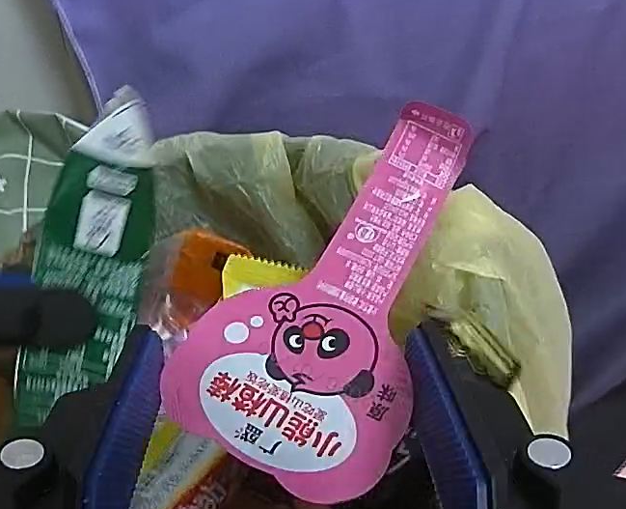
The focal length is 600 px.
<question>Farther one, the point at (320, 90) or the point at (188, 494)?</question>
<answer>The point at (320, 90).</answer>
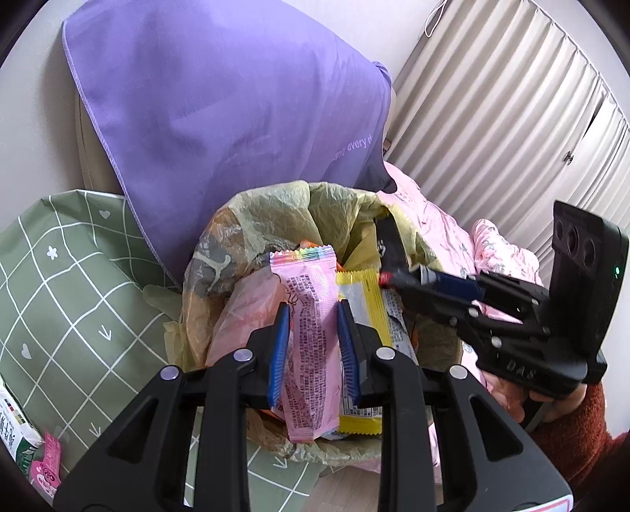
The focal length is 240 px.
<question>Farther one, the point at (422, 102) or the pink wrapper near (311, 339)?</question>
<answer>The point at (422, 102).</answer>
